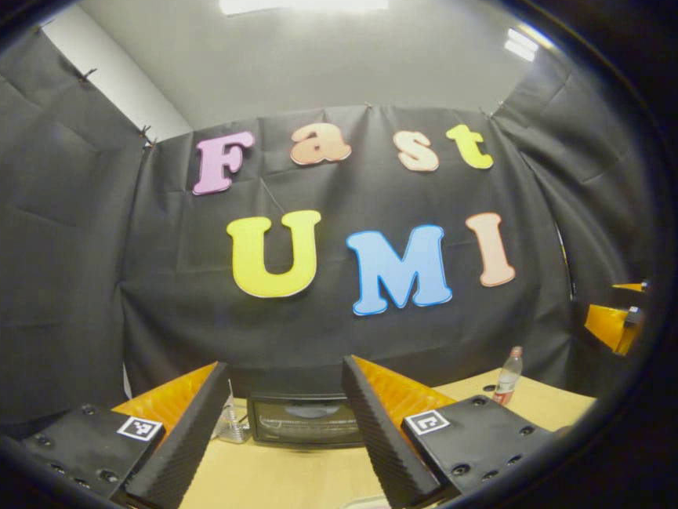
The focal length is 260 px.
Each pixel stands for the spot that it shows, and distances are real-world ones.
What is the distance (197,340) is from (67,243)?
0.63 m

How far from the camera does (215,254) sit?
854mm

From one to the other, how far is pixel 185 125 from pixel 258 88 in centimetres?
92.4

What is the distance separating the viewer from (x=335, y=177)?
3.274 feet

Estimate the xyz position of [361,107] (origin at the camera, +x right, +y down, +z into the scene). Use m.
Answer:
(0.184, -0.928, 1.191)

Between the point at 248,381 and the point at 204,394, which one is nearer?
the point at 204,394

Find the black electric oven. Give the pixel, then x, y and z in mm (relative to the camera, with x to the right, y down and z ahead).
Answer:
(308,421), at (-39, 420, 440)

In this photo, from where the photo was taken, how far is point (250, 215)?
92.1 cm

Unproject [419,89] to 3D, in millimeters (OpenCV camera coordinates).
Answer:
(907, -1734, 1828)

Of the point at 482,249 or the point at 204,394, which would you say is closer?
the point at 204,394

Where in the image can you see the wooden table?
[261,481]

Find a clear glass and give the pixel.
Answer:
(232, 426)

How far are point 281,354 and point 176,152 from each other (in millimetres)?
1213

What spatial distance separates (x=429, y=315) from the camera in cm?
83.1

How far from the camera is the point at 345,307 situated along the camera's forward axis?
0.83 metres

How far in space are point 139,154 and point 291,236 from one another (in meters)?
1.01

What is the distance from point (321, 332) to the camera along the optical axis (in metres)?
0.81

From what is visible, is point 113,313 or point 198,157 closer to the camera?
point 113,313

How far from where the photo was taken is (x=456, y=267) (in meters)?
0.89

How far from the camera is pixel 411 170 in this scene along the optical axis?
3.357 ft
